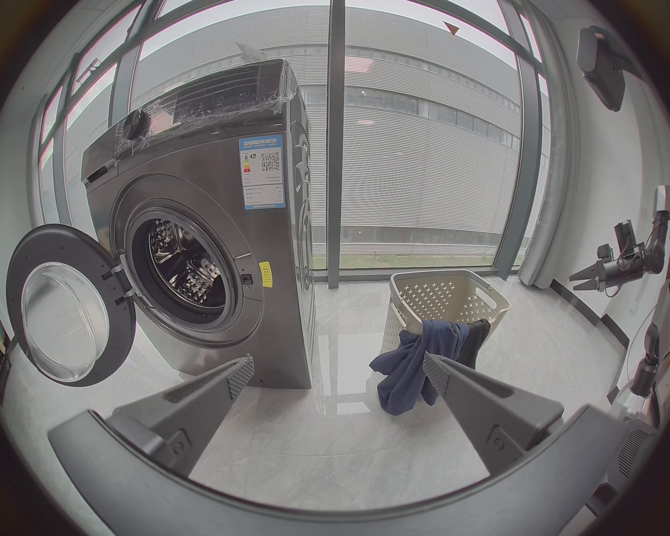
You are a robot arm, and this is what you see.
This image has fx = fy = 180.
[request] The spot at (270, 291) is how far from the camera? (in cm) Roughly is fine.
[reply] Around 34 cm.
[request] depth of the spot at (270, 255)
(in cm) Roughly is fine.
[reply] Around 31 cm.
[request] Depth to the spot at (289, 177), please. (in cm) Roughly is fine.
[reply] Around 25 cm.
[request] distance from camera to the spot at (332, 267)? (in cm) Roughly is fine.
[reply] Around 105 cm.
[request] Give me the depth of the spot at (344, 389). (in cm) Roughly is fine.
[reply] Around 56 cm.
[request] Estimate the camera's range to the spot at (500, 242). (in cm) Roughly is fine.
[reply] Around 120 cm.
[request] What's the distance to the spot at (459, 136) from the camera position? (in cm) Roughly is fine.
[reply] Around 81 cm.
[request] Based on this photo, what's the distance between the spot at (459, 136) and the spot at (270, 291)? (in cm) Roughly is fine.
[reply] Around 131 cm.
